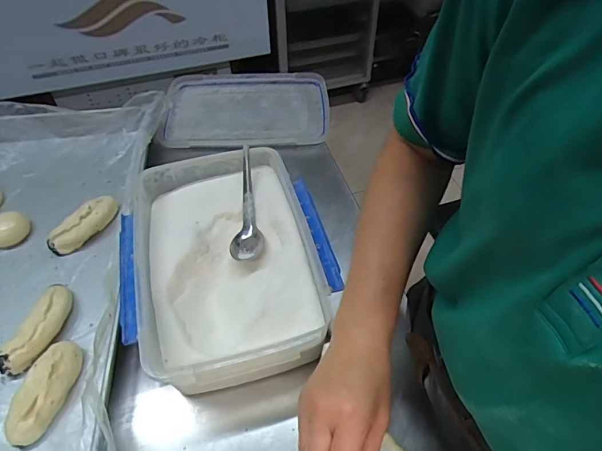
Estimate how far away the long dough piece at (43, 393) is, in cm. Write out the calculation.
Opposite edges: (72, 341), (12, 446)
Real size across the line of sight ≈ 13.5 cm
Size in the image = √((72 − 12)² + (446 − 341)²) = 121 px
Focal length ≈ 420 px
Distance from the camera = focal length × real size ÷ size in the image = 420 × 13.5 ÷ 121 = 46.9 cm
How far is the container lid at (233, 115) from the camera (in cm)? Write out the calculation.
Opposite edges: (164, 114), (329, 109)
Real size across the line of sight ≈ 32.6 cm
Size in the image = √((329 − 164)² + (114 − 109)²) = 165 px
Distance from the camera = focal length × real size ÷ size in the image = 420 × 32.6 ÷ 165 = 83.0 cm
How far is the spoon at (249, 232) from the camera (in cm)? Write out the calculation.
Opposite edges: (247, 145), (246, 260)
Real size across the line of sight ≈ 15.6 cm
Size in the image = √((247 − 246)² + (260 − 145)²) = 115 px
Distance from the camera = focal length × real size ÷ size in the image = 420 × 15.6 ÷ 115 = 57.0 cm
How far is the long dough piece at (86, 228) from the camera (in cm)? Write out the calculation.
Opposite edges: (50, 250), (114, 199)
Real size across the line of sight ≈ 12.1 cm
Size in the image = √((114 − 50)² + (250 − 199)²) = 82 px
Distance from the camera = focal length × real size ÷ size in the image = 420 × 12.1 ÷ 82 = 62.0 cm
